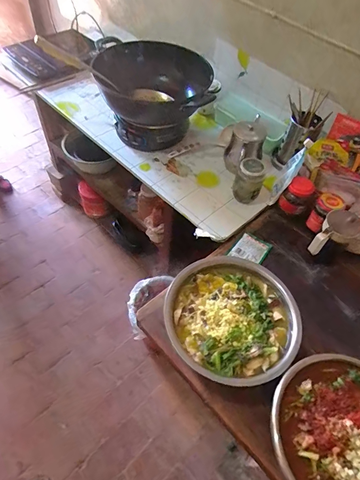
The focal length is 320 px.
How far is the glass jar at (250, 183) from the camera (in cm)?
94.1
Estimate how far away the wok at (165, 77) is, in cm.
106.3
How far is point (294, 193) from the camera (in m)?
0.910
